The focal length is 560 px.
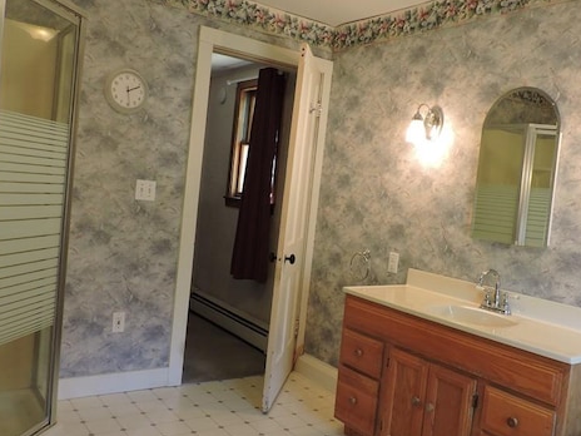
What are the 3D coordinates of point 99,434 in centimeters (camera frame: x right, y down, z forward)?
(-92, 105, 274)

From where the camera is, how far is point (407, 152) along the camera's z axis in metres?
3.20

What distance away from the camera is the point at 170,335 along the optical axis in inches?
134

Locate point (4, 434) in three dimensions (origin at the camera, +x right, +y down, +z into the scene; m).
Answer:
(-1.17, 0.89, 2.33)

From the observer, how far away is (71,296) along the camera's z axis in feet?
10.0

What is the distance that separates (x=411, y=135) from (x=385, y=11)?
2.76 ft

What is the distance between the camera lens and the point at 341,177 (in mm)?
3652

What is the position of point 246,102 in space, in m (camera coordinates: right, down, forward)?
(-0.39, -1.01, 4.90)

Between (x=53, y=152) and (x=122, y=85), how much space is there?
0.79m

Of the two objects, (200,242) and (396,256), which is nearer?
(396,256)

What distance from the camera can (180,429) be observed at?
287 centimetres

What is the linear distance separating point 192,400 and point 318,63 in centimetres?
225

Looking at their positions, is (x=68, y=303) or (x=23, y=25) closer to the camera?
(x=23, y=25)

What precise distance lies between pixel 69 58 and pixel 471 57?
6.42 ft

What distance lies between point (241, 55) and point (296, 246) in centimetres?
123

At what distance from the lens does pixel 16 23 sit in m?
2.13

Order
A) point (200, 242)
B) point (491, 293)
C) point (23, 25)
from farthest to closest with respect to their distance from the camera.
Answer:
point (200, 242), point (491, 293), point (23, 25)

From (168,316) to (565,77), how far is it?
8.18ft

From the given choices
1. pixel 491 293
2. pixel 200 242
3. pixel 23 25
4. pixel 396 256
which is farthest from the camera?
pixel 200 242

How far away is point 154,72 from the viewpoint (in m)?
3.20

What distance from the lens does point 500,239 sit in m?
2.65

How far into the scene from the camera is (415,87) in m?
3.18

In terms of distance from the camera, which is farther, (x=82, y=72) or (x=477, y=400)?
(x=82, y=72)
